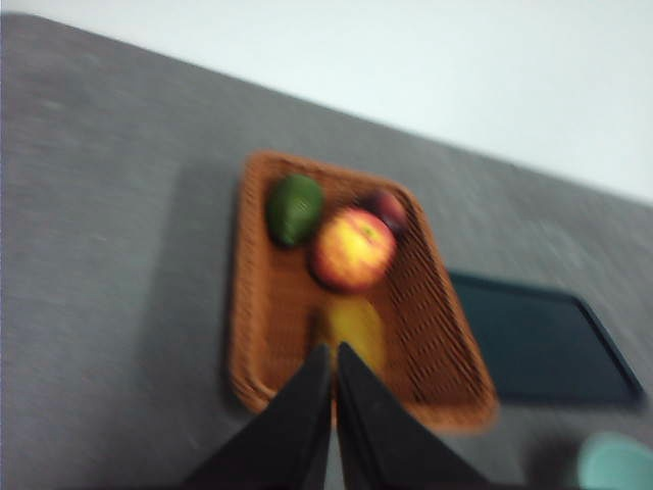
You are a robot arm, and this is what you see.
L/R of the orange-brown fruit at pixel (x=354, y=325) w.r.t. gripper = Right
remaining stroke from the fingertips to the orange-brown fruit at pixel (x=354, y=325) = 19.9 cm
jaw tip to the basket at pixel (x=266, y=338) distance = 25.5 cm
